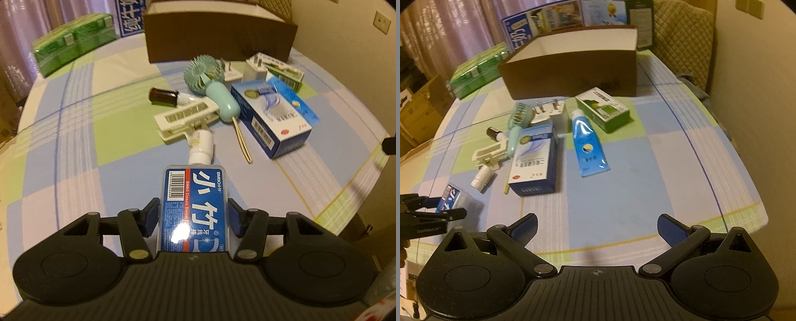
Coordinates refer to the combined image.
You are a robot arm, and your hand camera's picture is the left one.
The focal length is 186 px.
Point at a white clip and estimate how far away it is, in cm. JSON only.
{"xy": [185, 117], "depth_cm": 22.9}
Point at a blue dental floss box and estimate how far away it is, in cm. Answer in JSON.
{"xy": [194, 203], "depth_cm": 13.7}
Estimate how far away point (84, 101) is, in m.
0.299
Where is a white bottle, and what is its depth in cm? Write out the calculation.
Location: (201, 145)
Edges: (190, 147), (213, 147)
Span in the image = 213 - 190 = 23 px
True span ≈ 2.7 cm
Distance from the camera = focal length × true span / span in the image = 186 × 2.7 / 23 = 21.8 cm
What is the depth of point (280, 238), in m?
0.169
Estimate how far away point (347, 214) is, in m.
0.178
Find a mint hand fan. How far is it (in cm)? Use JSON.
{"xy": [212, 83], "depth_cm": 26.5}
